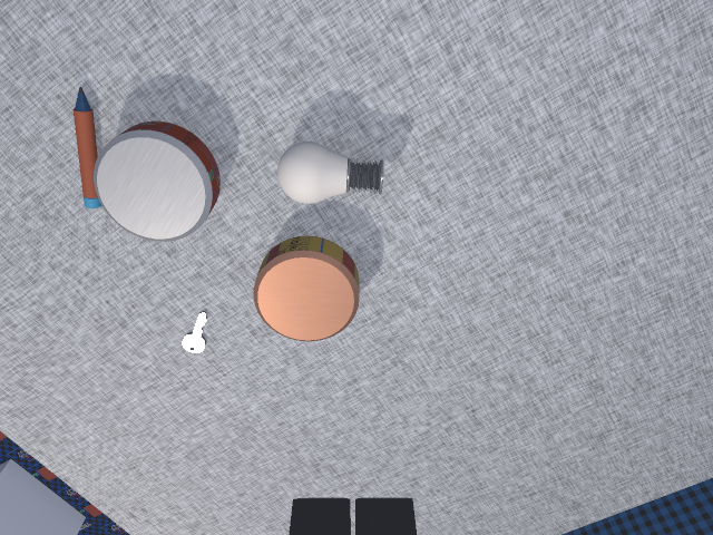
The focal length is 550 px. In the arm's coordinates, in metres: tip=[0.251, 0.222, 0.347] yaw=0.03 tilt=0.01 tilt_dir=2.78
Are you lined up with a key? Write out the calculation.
Key: pixel (196, 336)
Going straight down, the gripper lands at: (357, 134)
Error right in the image ≈ -0.142 m
Error up in the image ≈ -0.181 m
Image right, in the arm's axes = (cos(yaw), sin(yaw)) = (cos(0.03), sin(0.03)) = (1.000, 0.030)
Image up, in the arm's axes = (-sin(yaw), cos(yaw)) = (-0.030, 1.000)
Move = error right * image right + error up * image up = -0.142 * (1.000, 0.030) + (-0.181) * (-0.030, 1.000) = (-0.137, -0.185) m
New position = tip + move = (0.251, 0.222) + (-0.137, -0.185) = (0.114, 0.037) m
Length of the move = sqrt((-0.137)^2 + (-0.185)^2) = 0.230 m
Lined up (within 0.02 m)? 0.230 >= 0.02, so no
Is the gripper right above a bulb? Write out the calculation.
Bulb: pixel (324, 173)
Going straight down, the gripper lands at: (357, 134)
Error right in the image ≈ -0.023 m
Error up in the image ≈ -0.017 m
Image right, in the arm's axes = (cos(yaw), sin(yaw)) = (cos(0.03), sin(0.03)) = (1.000, 0.030)
Image up, in the arm's axes = (-sin(yaw), cos(yaw)) = (-0.030, 1.000)
Move = error right * image right + error up * image up = -0.023 * (1.000, 0.030) + (-0.017) * (-0.030, 1.000) = (-0.022, -0.018) m
New position = tip + move = (0.251, 0.222) + (-0.022, -0.018) = (0.229, 0.204) m
Length of the move = sqrt((-0.022)^2 + (-0.018)^2) = 0.028 m
Lined up (within 0.02 m)? 0.028 >= 0.02, so no
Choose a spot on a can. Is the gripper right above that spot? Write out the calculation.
Can: pixel (306, 289)
Going straight down, the gripper lands at: (357, 134)
Error right in the image ≈ -0.038 m
Error up in the image ≈ -0.113 m
Image right, in the arm's axes = (cos(yaw), sin(yaw)) = (cos(0.03), sin(0.03)) = (1.000, 0.030)
Image up, in the arm's axes = (-sin(yaw), cos(yaw)) = (-0.030, 1.000)
Move = error right * image right + error up * image up = -0.038 * (1.000, 0.030) + (-0.113) * (-0.030, 1.000) = (-0.035, -0.114) m
New position = tip + move = (0.251, 0.222) + (-0.035, -0.114) = (0.216, 0.108) m
Length of the move = sqrt((-0.035)^2 + (-0.114)^2) = 0.119 m
Lined up (within 0.02 m)? 0.119 >= 0.02, so no
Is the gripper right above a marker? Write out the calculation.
Marker: pixel (86, 148)
Going straight down, the gripper lands at: (357, 134)
Error right in the image ≈ -0.198 m
Error up in the image ≈ -0.008 m
Image right, in the arm's axes = (cos(yaw), sin(yaw)) = (cos(0.03), sin(0.03)) = (1.000, 0.030)
Image up, in the arm's axes = (-sin(yaw), cos(yaw)) = (-0.030, 1.000)
Move = error right * image right + error up * image up = -0.198 * (1.000, 0.030) + (-0.008) * (-0.030, 1.000) = (-0.198, -0.014) m
New position = tip + move = (0.251, 0.222) + (-0.198, -0.014) = (0.053, 0.208) m
Length of the move = sqrt((-0.198)^2 + (-0.014)^2) = 0.198 m
Lined up (within 0.02 m)? 0.198 >= 0.02, so no
